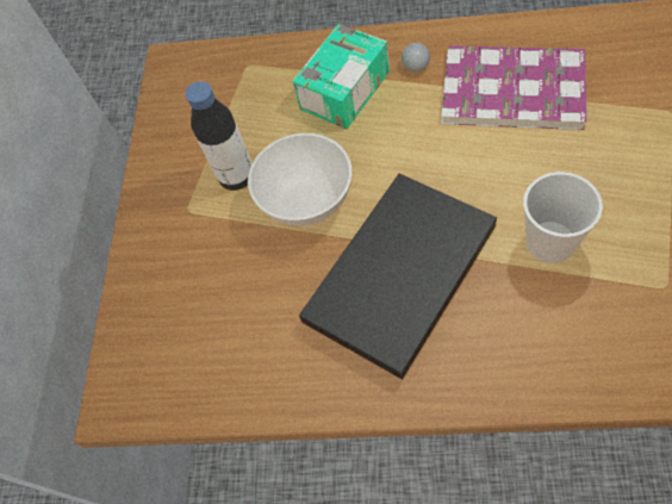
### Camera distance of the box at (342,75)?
Approximately 34.4 in.

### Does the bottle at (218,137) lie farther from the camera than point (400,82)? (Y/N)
N

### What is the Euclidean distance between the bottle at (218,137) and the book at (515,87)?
About 15.6 in.

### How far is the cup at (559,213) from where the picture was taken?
It's 30.5 in away.

